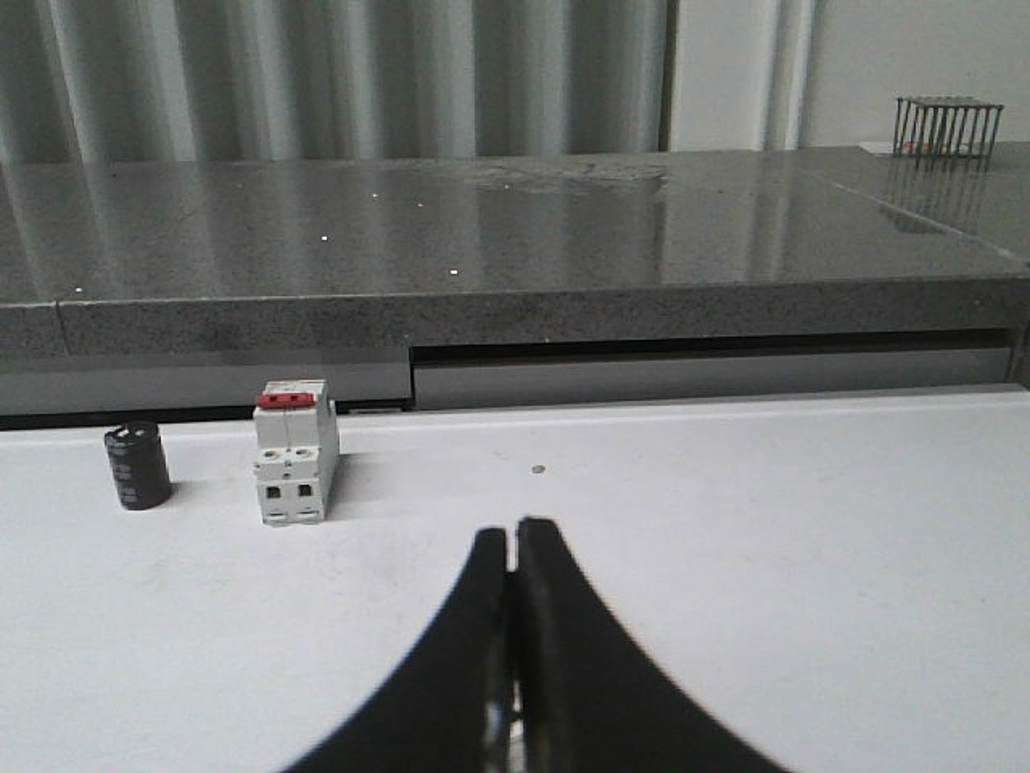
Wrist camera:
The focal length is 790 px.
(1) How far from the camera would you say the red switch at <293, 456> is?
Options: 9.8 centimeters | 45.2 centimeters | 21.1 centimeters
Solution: 45.2 centimeters
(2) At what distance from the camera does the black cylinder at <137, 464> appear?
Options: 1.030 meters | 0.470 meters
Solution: 0.470 meters
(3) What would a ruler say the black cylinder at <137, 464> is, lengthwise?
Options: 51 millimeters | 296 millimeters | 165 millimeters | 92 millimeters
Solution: 51 millimeters
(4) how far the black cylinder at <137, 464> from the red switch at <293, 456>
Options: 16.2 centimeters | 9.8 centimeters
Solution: 9.8 centimeters
